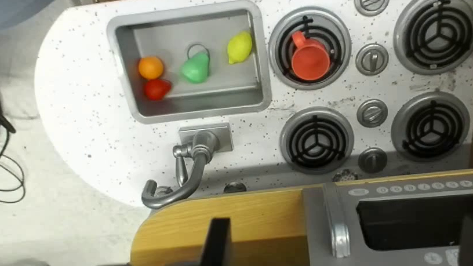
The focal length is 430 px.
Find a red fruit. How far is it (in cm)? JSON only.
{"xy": [156, 89], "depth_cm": 74.0}
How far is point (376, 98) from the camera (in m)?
0.720
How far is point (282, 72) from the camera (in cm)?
68.7
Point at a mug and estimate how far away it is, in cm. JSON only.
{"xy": [309, 61], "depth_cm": 64.0}
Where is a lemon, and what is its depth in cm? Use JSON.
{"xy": [240, 46], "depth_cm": 71.2}
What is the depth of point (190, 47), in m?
0.745
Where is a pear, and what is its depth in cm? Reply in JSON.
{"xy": [195, 68], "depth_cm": 72.2}
